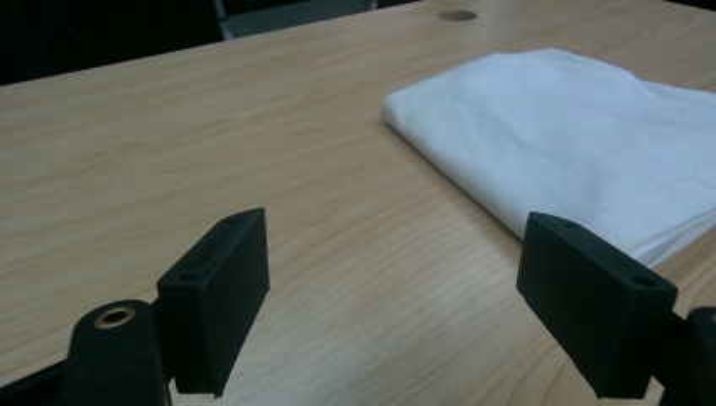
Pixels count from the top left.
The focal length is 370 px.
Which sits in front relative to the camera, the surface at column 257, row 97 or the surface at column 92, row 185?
surface at column 92, row 185
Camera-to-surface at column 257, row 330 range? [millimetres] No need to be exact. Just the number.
160
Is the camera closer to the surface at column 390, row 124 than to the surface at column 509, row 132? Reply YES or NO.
NO
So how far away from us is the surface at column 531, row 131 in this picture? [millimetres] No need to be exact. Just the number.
215
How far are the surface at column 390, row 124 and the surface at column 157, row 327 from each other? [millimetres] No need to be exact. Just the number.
225
